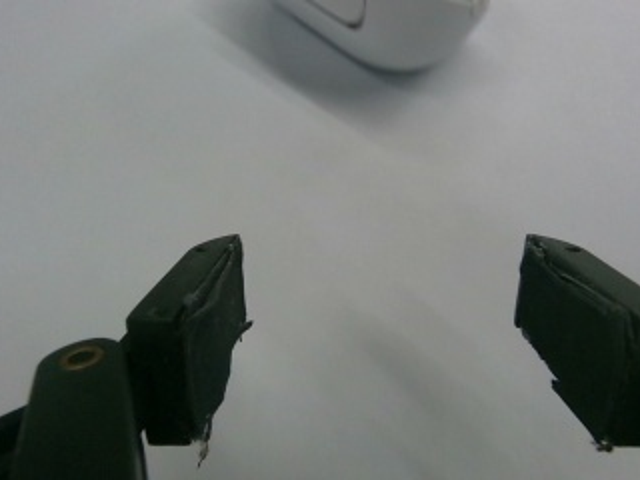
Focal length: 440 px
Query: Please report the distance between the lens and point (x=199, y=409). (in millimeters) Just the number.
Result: 74
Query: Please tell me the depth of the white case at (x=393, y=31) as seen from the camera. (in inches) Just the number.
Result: 7.2
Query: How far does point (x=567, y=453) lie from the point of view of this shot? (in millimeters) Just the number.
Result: 140
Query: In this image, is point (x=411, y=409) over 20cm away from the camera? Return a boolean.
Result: False
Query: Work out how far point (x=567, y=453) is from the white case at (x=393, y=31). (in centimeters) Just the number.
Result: 17.3
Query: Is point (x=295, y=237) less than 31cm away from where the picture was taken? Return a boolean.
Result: True
